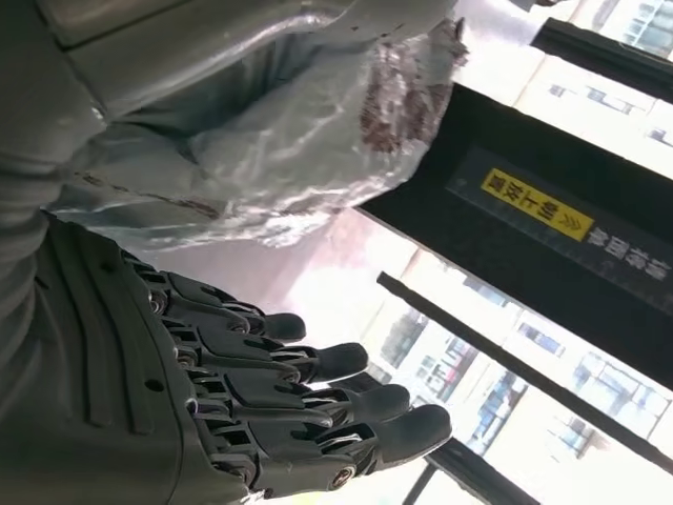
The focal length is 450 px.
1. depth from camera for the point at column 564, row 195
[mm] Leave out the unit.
375
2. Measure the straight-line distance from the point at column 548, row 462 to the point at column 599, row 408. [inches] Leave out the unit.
17
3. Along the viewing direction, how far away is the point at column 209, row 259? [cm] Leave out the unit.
33
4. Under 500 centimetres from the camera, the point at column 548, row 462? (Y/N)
Y
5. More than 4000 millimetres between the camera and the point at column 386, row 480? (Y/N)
N
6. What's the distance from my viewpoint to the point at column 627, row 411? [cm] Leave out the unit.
246
